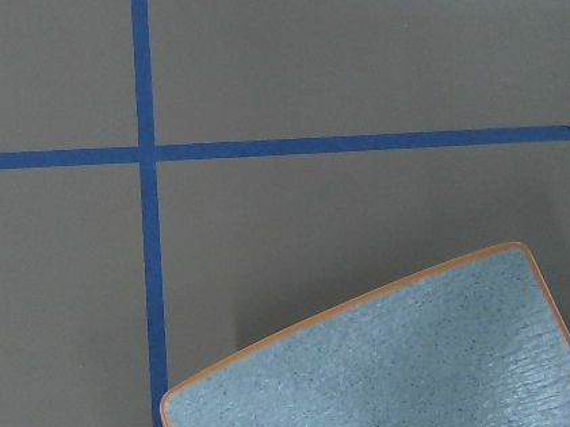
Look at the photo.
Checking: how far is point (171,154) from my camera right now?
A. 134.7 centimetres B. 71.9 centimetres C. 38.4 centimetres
C.
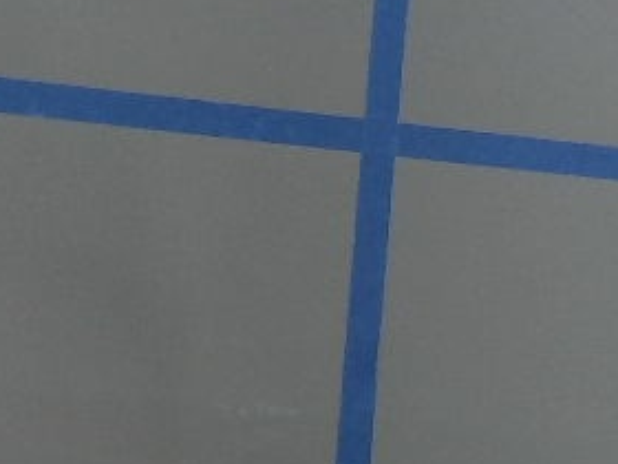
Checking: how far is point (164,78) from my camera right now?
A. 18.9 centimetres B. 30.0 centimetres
B.
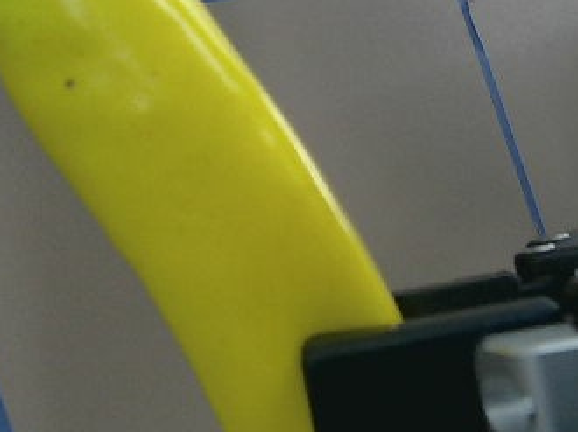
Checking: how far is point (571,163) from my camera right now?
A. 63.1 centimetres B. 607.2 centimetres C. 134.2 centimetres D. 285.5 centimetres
A.
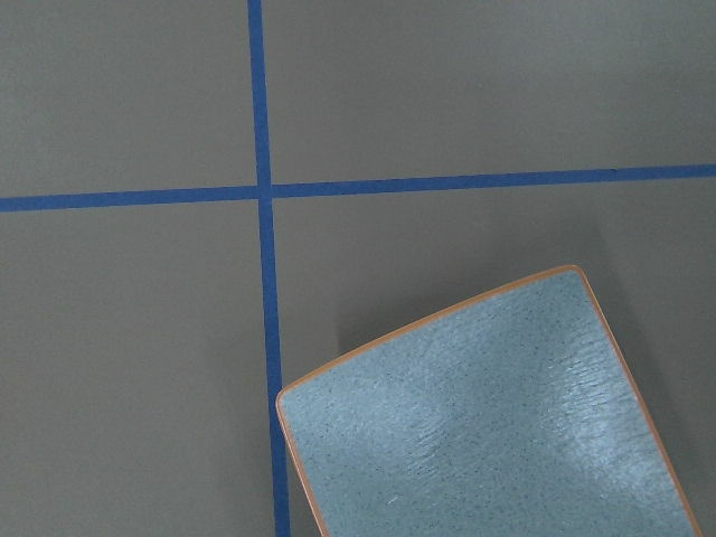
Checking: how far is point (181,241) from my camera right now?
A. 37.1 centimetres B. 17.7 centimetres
A.
